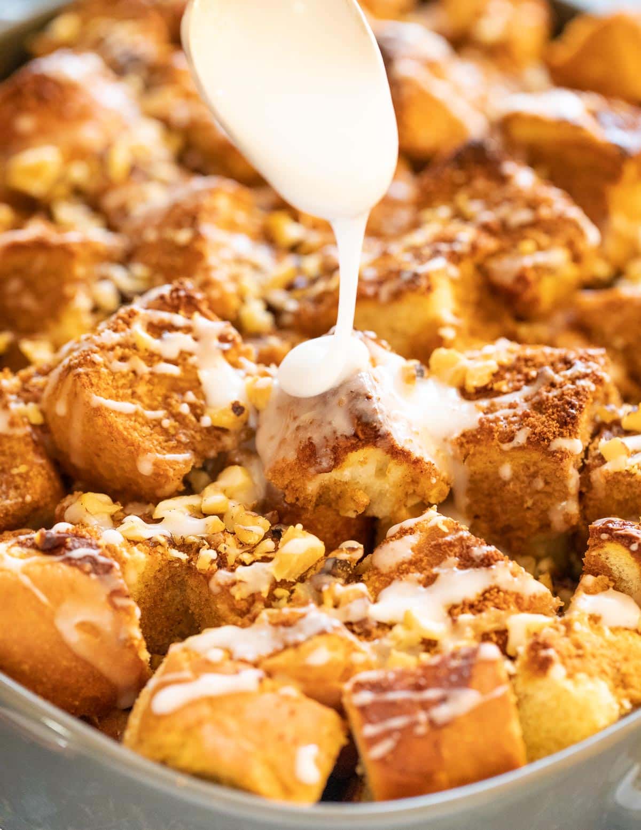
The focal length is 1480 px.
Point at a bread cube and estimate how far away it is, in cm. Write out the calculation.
Location: (208, 556)
Endpoints: (58, 514), (350, 569)
Span in pixels = sqrt((350 - 58)^2 + (569 - 514)^2) = 297 px
True span: about 5.2 cm
Depth = focal length * true span / span in pixels = 1480 * 5.2 / 297 = 25.9 cm
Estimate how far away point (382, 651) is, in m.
0.243
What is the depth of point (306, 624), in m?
0.241
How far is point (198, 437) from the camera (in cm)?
27.5
